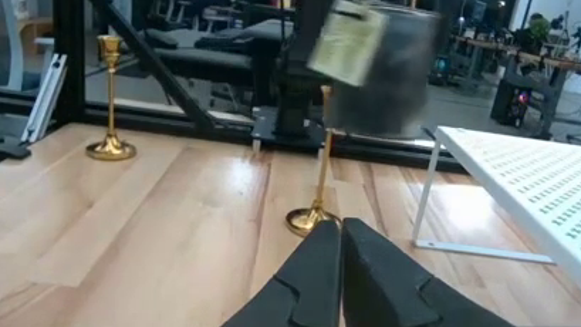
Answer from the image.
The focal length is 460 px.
Operator: Which of point (169, 172) or point (405, 249) is the shorter distance from the camera? Tell me briefly.
Robot: Point (405, 249) is nearer the lens.
Operator: What's farther from the viewpoint: point (237, 236) or point (456, 228)? Tell me briefly.
Robot: That's point (456, 228).
Operator: Work out how far point (152, 314) is from the camera's viewpoint. Tell me briefly.
Robot: Roughly 359 mm from the viewpoint.
